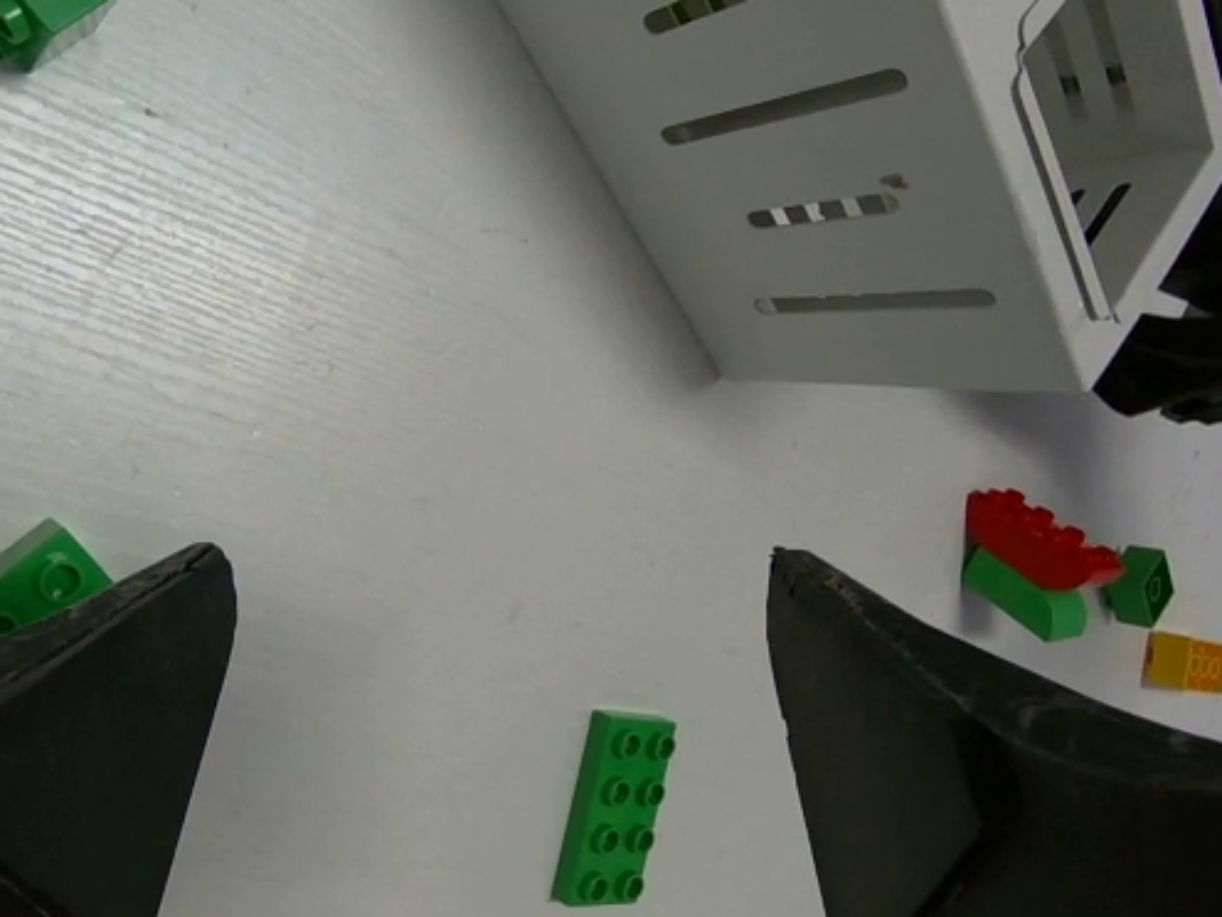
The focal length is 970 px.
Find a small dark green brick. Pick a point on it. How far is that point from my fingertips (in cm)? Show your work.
Where the fingertips would meet: at (496, 569), depth ≈ 14.9 cm
Small dark green brick: at (1141, 582), depth ≈ 52.1 cm
Ahead = object depth - fingertip depth = 52.1 - 14.9 = 37.2 cm
Right of the fingertips ≈ 33.8 cm
Down from the fingertips ≈ 5.0 cm
Straight-line distance = sqrt(ahead^2 + right^2 + down^2) = sqrt(37.2^2 + 33.8^2 + 5.0^2) = 50.5 cm
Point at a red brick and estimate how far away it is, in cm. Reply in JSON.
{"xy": [1038, 531], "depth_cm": 43.0}
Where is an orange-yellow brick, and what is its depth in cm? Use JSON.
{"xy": [1186, 659], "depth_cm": 58.0}
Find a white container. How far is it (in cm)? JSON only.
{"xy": [870, 131], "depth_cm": 22.9}
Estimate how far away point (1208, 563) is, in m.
0.623
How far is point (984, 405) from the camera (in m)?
0.452
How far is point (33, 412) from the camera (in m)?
0.221
